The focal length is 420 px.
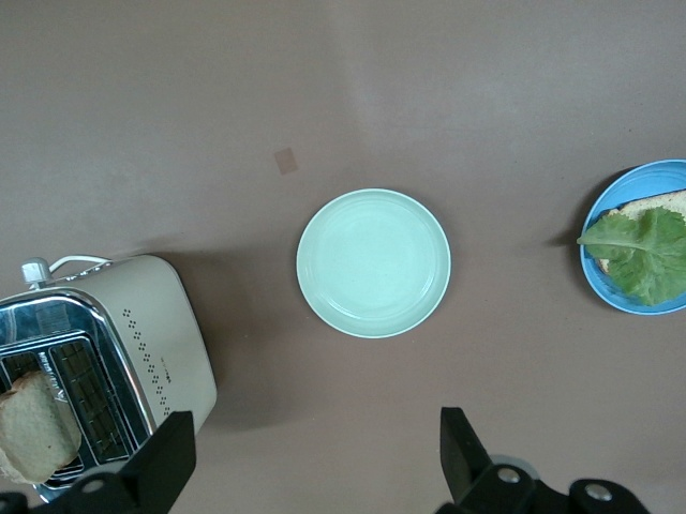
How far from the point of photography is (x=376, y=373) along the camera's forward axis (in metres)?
0.597

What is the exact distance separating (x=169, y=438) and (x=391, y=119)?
46.7cm

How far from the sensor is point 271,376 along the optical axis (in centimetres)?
60.5

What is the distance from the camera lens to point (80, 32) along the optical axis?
0.509m

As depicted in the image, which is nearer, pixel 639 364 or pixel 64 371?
pixel 64 371

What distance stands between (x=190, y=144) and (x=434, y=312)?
39.4 cm

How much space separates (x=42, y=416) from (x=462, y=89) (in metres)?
0.587

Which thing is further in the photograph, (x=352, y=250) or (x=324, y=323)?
(x=324, y=323)

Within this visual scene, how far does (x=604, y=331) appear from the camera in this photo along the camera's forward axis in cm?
56.8

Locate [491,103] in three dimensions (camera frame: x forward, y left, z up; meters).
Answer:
(0.509, -0.179, 0.195)

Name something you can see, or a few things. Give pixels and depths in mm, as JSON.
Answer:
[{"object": "lettuce", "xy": [644, 252], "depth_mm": 505}, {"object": "bread slice", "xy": [33, 435], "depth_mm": 408}]

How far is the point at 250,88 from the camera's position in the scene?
516mm

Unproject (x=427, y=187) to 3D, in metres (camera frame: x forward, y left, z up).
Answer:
(0.535, -0.104, 0.095)

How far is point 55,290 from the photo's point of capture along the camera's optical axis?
39.8cm

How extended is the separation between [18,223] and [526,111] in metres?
0.689

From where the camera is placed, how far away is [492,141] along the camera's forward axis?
1.701ft

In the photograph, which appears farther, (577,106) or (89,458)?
(577,106)

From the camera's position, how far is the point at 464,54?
1.632 ft
